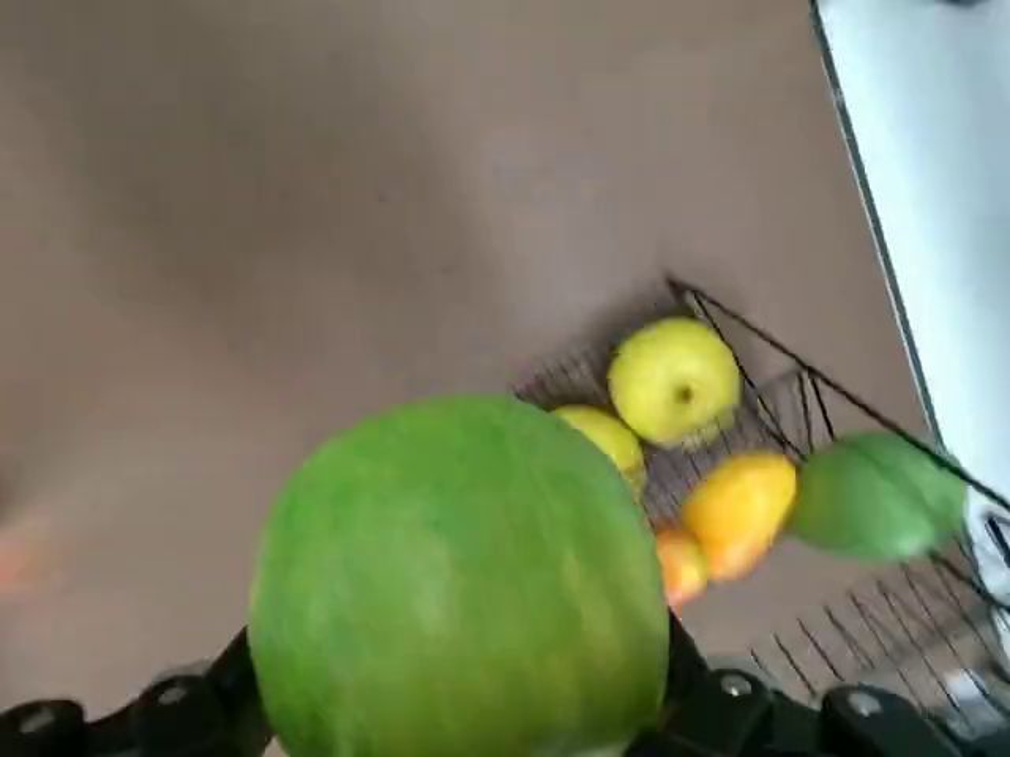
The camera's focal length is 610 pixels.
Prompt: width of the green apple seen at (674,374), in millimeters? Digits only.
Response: 106

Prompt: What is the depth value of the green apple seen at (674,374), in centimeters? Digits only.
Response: 50

